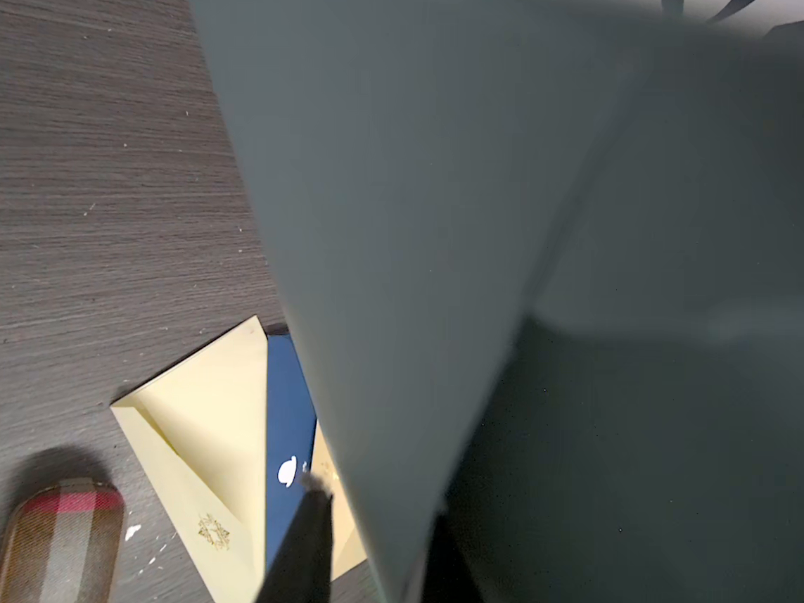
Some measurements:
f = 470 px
What is the lateral distance, with direction, from the gripper tips to the envelope at (x=194, y=420) (cm)? Leave out the unit. Count right as positive.

-12

Would the hand remain short of the envelope at (x=194, y=420) following a 40 centimetres forward move along its axis? Answer yes or no.

no

